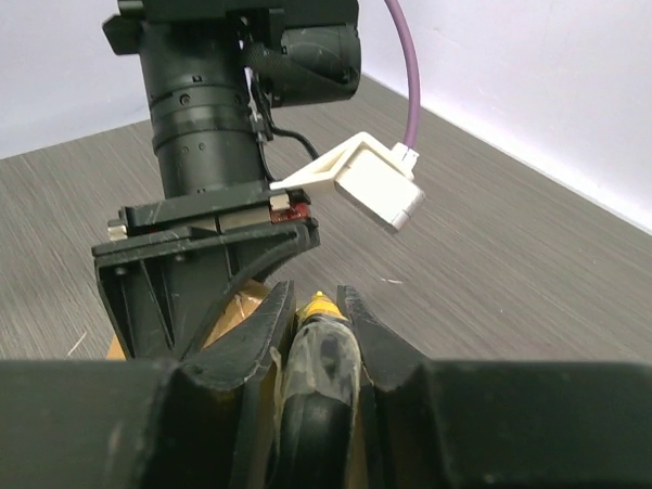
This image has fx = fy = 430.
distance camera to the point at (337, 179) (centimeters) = 20.4
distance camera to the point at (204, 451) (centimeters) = 4.8
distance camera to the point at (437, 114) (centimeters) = 70.6
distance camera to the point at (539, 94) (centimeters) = 59.4
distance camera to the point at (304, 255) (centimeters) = 45.0
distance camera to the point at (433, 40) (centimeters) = 68.5
